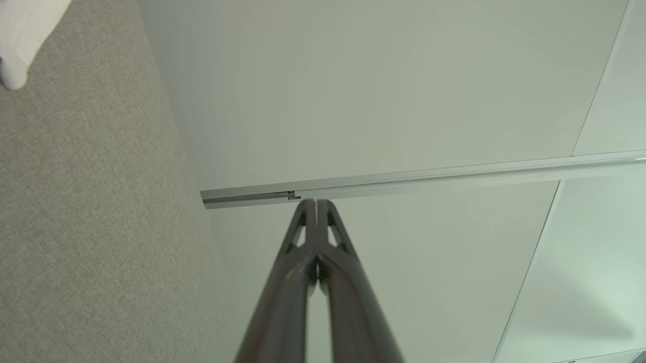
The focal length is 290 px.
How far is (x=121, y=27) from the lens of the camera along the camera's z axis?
27.3cm

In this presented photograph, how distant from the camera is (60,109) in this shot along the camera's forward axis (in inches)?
7.27

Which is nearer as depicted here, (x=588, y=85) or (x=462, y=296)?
(x=588, y=85)

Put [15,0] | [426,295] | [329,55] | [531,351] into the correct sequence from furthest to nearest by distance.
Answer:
[531,351] > [426,295] > [329,55] > [15,0]

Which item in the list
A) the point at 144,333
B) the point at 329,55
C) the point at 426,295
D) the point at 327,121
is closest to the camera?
the point at 144,333

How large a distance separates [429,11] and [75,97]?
624 millimetres

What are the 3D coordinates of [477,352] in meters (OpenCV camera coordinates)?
(0.603, 0.667, 1.101)

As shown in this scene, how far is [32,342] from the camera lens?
0.474 ft

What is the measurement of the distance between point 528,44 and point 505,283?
0.724m

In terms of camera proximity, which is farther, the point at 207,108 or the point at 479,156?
the point at 479,156

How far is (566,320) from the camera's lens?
41.25 inches

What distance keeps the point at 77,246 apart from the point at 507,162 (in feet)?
2.822

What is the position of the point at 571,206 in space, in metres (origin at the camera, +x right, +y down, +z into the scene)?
(0.707, 0.072, 0.809)

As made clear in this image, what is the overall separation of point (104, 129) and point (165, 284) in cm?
15.5

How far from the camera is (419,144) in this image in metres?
0.727

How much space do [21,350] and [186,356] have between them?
0.196m

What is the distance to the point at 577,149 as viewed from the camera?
2.436 ft

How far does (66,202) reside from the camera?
0.589ft

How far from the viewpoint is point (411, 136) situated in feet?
2.355

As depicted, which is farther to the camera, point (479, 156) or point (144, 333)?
point (479, 156)

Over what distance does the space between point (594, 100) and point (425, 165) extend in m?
0.433

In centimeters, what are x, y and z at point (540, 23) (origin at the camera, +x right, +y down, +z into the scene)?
(46.1, -33.8, 60.6)

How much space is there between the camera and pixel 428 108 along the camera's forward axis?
68.6cm
